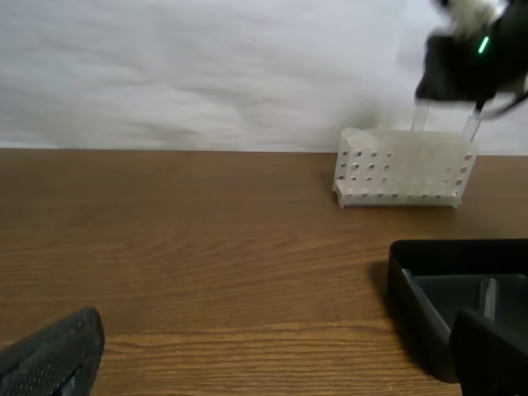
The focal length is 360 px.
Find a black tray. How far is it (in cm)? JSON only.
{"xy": [509, 278], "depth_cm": 38.1}
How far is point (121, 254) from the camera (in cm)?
37.6
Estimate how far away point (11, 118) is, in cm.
56.8
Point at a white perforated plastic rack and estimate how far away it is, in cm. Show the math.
Position in the image: (399, 166)
Endpoints: (336, 167), (471, 170)
Apparent size = √((471 - 336)² + (170 - 167)²) = 135 px
Physical size ≈ 18.9 cm
Distance from the camera = focal length × physical size / apparent size = 360 × 18.9 / 135 = 50.4 cm
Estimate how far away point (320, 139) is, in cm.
64.4
